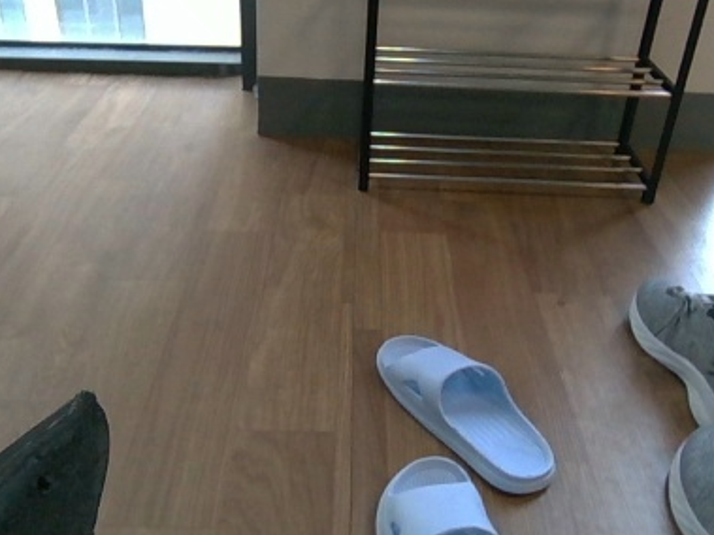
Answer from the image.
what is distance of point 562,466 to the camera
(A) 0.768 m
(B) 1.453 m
(A) 0.768 m

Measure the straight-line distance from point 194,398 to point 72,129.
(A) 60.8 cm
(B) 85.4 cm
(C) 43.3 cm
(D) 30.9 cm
(B) 85.4 cm

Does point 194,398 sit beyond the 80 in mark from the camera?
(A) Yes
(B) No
(B) No

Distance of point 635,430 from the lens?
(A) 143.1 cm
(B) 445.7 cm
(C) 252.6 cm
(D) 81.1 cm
(D) 81.1 cm

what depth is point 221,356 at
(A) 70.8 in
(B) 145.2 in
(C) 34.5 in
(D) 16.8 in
(C) 34.5 in

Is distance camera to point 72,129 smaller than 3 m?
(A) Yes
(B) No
(A) Yes

